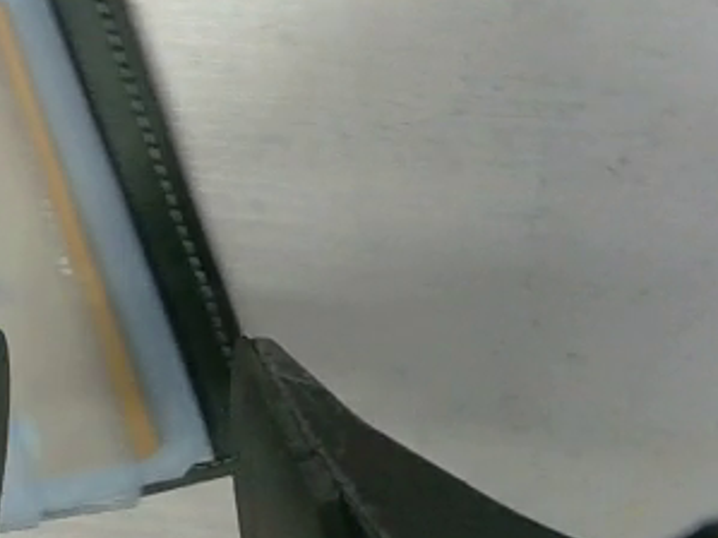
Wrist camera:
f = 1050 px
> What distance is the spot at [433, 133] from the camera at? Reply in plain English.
From the look of it, the spot at [433, 133] is 18.3 cm from the camera.
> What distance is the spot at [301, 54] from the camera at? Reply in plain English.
From the look of it, the spot at [301, 54] is 17.9 cm from the camera.
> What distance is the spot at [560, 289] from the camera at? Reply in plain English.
From the look of it, the spot at [560, 289] is 19.0 cm from the camera.
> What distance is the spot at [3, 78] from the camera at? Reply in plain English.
From the look of it, the spot at [3, 78] is 17.5 cm from the camera.
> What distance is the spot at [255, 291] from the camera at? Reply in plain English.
From the look of it, the spot at [255, 291] is 19.0 cm from the camera.
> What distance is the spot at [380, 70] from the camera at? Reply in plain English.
From the look of it, the spot at [380, 70] is 18.0 cm from the camera.
